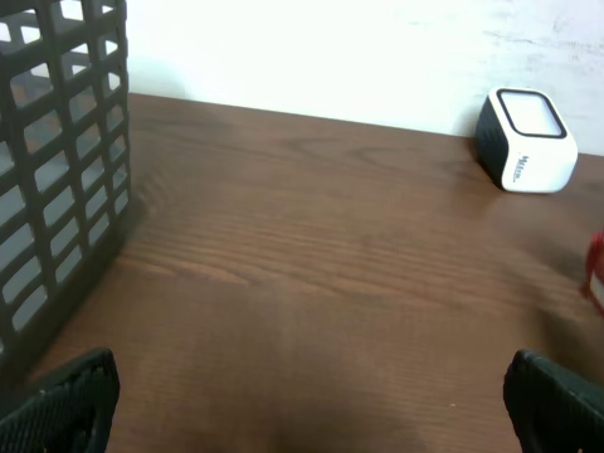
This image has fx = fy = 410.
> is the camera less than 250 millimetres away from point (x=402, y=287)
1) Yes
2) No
2
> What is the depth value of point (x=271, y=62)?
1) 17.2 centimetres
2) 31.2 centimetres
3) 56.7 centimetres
3
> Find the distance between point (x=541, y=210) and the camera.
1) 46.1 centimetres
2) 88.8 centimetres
1
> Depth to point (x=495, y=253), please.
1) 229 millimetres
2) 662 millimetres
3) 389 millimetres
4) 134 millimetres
3
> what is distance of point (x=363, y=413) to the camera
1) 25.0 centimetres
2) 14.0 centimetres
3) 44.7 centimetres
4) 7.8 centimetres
1
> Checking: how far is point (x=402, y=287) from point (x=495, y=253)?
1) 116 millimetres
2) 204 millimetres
1
